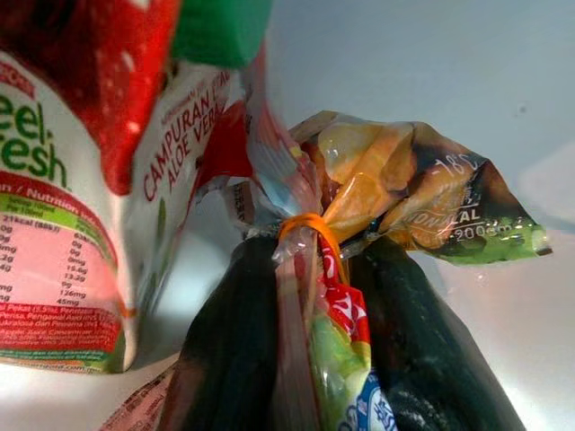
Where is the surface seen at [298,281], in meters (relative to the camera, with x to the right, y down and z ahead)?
(0.002, 0.013, 0.067)

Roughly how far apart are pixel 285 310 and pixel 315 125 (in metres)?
0.043

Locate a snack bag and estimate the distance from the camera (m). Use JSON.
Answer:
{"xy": [359, 233], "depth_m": 0.081}

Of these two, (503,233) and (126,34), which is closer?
(126,34)

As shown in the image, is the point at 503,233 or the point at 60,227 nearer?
the point at 60,227

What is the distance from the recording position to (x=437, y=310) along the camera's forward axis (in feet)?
0.205

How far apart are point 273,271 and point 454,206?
45mm

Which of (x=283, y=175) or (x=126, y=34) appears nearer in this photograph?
(x=126, y=34)

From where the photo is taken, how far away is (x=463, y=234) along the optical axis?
0.276ft

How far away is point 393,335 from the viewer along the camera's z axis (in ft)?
0.200

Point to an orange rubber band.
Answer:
(329,240)

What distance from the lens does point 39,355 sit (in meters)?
0.076

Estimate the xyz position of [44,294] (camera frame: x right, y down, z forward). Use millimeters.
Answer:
(-45, 15, 67)

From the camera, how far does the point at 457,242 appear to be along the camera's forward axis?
8.4 cm

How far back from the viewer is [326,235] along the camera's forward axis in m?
0.072

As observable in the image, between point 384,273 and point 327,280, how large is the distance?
0.039ft

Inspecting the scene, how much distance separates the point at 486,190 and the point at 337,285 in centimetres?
4.5

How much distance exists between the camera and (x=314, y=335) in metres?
0.061

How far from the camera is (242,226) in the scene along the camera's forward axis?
0.286 ft
